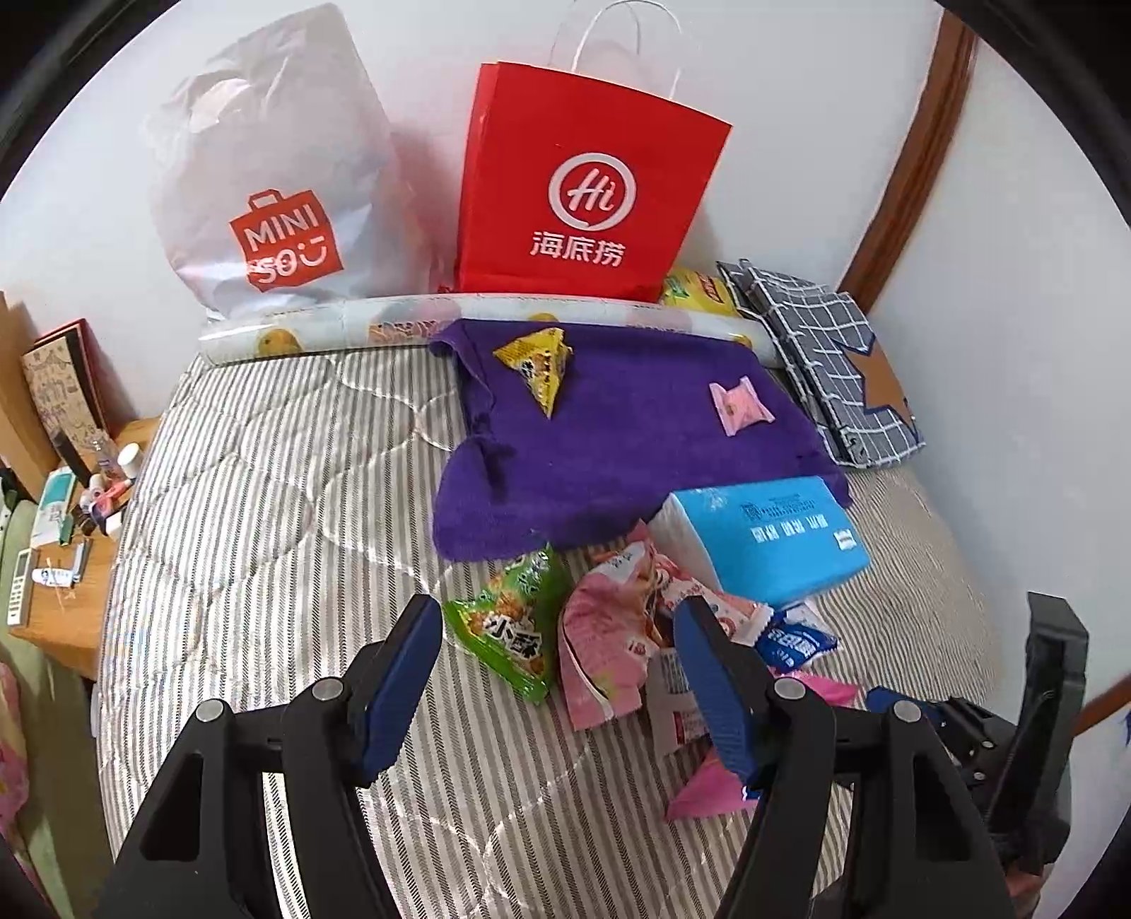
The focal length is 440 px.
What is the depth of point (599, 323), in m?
0.401
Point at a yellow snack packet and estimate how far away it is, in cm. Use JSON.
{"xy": [539, 355], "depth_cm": 32.4}
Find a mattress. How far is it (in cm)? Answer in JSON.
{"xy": [276, 543], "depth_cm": 23.6}
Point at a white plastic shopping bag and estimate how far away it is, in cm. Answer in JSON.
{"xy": [280, 196], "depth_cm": 23.0}
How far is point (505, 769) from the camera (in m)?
0.190
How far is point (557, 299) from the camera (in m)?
0.385
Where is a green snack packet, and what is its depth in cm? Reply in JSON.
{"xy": [508, 626], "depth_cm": 21.0}
